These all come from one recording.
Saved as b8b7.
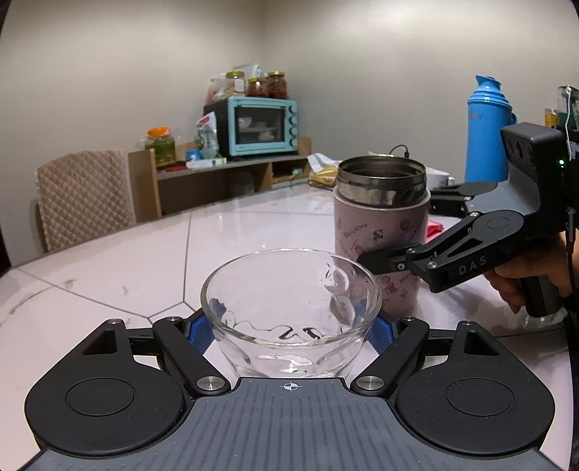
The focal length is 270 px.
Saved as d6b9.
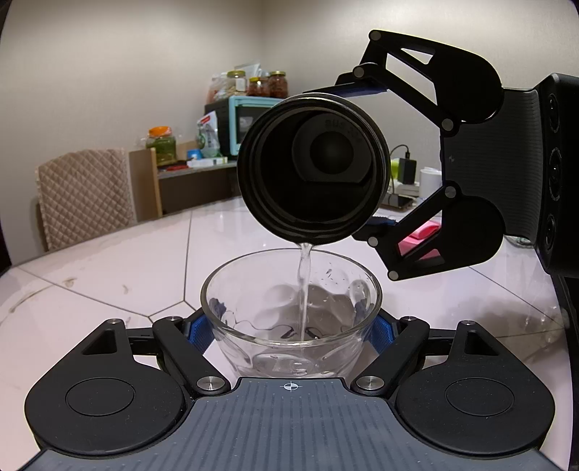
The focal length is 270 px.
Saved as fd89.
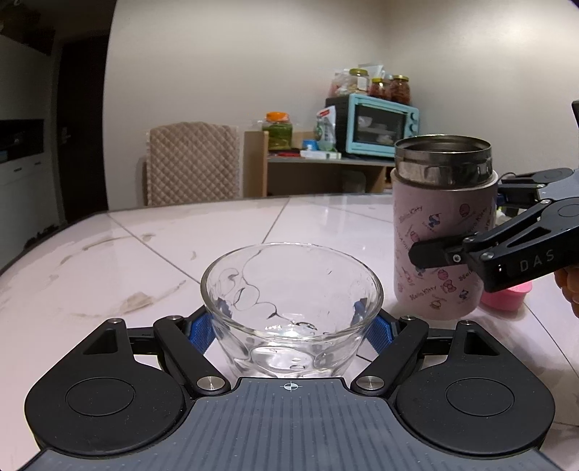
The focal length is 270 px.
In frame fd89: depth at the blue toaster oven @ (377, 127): 118 cm
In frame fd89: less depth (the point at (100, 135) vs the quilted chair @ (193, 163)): The quilted chair @ (193, 163)
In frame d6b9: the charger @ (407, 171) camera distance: 63 cm
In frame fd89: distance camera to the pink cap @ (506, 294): 21 cm
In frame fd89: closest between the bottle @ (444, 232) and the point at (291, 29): The bottle @ (444, 232)
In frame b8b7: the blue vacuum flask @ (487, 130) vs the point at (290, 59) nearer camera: The blue vacuum flask @ (487, 130)
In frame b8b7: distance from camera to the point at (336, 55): 112 cm
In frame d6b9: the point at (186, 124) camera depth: 123 cm
